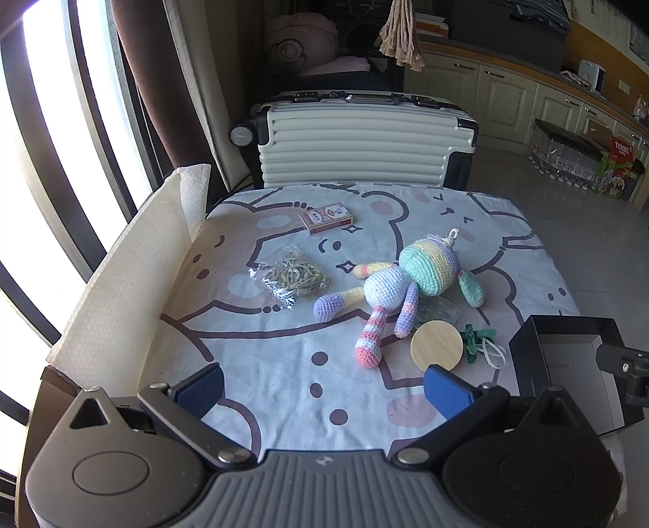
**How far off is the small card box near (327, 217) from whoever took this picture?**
Its depth is about 54.6 centimeters.

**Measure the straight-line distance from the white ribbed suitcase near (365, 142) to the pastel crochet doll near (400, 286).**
About 35.7 centimeters, straight-line.

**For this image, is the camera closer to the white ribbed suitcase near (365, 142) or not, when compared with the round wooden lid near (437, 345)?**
no

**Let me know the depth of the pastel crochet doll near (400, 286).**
38.5 centimeters.

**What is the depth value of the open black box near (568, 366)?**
Maybe 33.9 centimeters.

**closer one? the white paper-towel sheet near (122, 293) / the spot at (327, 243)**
Looks like the white paper-towel sheet near (122, 293).

